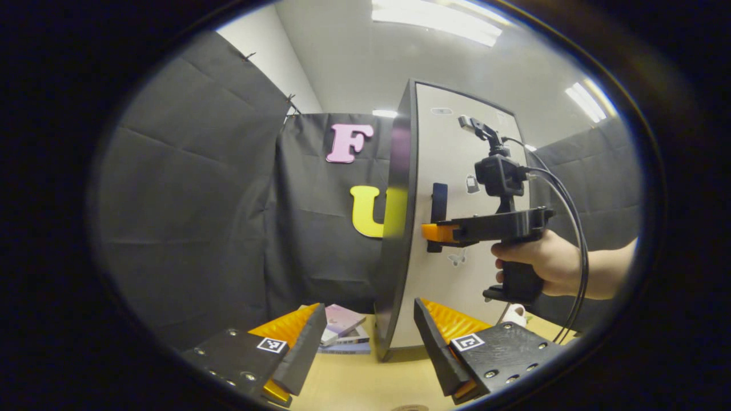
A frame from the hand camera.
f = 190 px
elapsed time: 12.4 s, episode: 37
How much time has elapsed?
The elapsed time is 12.4 seconds.
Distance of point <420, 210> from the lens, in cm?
37.1
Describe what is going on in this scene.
A wide fisheye view shows a small area closed off with dark cloth, with a pale-fronted cabinet standing on a light-coloured surface. A hand on the right holds a black gripper device with orange on its tip up to the front of the cabinet. Two large letters, one pink and one yellow, show up against the dark backdrop.
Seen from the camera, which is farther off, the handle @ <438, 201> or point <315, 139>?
point <315, 139>
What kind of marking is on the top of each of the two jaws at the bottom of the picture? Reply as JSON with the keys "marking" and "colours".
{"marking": "square fiducial-style tag", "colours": ["black", "white"]}
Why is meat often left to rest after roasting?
So it keeps more of its juices.
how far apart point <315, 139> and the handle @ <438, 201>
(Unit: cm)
105.8
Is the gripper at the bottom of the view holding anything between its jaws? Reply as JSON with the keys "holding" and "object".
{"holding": false, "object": null}
